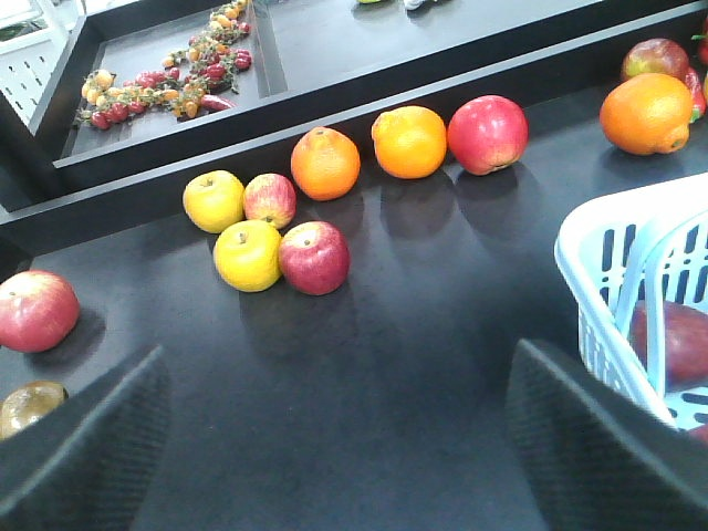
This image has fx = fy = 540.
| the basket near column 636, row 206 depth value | 0.408m. |
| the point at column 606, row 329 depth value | 0.335m. |
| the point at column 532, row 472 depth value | 0.110m. |
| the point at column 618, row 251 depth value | 0.435m. |
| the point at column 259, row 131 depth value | 0.841m. |
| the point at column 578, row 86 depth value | 0.779m. |
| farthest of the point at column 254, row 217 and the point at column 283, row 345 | The point at column 254, row 217. |
